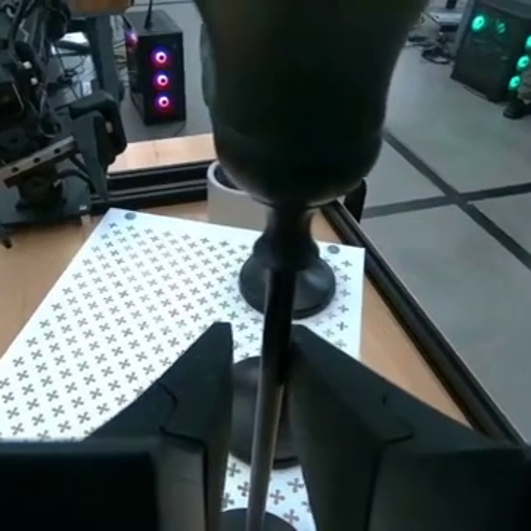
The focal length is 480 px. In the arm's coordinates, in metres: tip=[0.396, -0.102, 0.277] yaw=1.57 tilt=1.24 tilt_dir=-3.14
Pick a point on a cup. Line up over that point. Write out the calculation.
Cup: pixel (301, 89)
Going straight down, the gripper lands at: (264, 345)
Gap right in the picture: about 0.003 m
Gap up in the picture: about -0.002 m
Picture right, in the arm's axes = (cos(yaw), sin(yaw)) = (cos(1.57), sin(1.57)) = (0.001, 1.000)
Picture up, in the arm's axes = (-sin(yaw), cos(yaw)) = (-1.000, 0.001)
Move = gap right * picture right + gap up * picture up = 0.003 * (0.001, 1.000) + (-0.002) * (-1.000, 0.001) = (0.002, 0.003) m
Target = tip + move = (0.396, -0.102) + (0.002, 0.003) = (0.398, -0.099) m
Distance to move = sqrt(0.002^2 + 0.003^2) = 0.004 m
Lined up already (within 0.02 m)? 0.004 < 0.02, so yes
